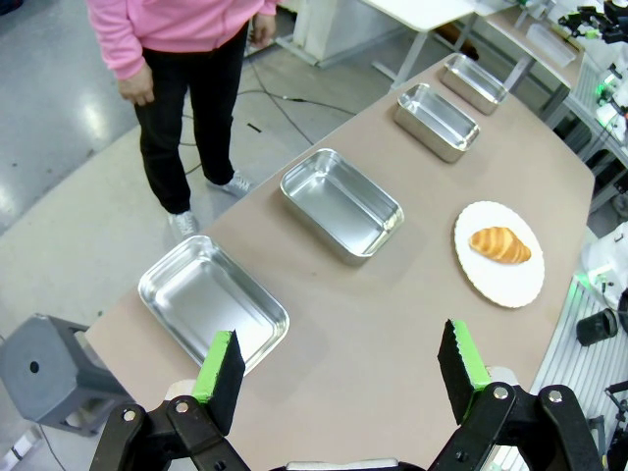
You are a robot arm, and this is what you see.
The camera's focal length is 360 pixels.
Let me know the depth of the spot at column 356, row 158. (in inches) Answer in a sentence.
Seen from the camera, the spot at column 356, row 158 lies at a depth of 26.1 in.

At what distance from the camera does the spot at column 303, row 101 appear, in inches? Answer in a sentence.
The spot at column 303, row 101 sits 76.9 in from the camera.

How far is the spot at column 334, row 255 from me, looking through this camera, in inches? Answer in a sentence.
The z-distance from the camera to the spot at column 334, row 255 is 22.1 in.

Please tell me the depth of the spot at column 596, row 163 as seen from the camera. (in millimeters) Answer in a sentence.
Measured from the camera, the spot at column 596, row 163 is 1878 mm away.

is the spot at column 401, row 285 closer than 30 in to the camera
yes

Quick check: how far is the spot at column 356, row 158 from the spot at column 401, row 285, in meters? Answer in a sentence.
Going straight from the spot at column 356, row 158 to the spot at column 401, row 285 covers 0.257 m.

